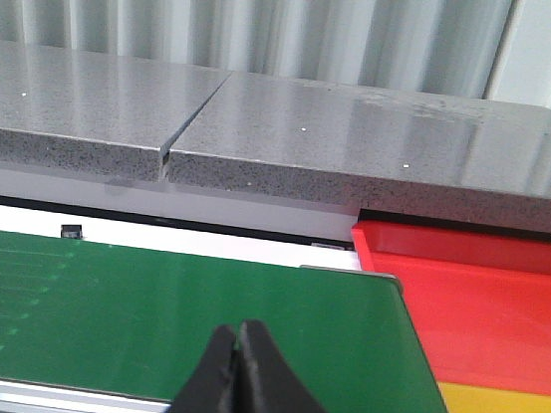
1. From the tips of the fingers, how far is it to the green conveyor belt at (67, 312)? Give it in centimeters. Return JSON.
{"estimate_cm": 21.6}
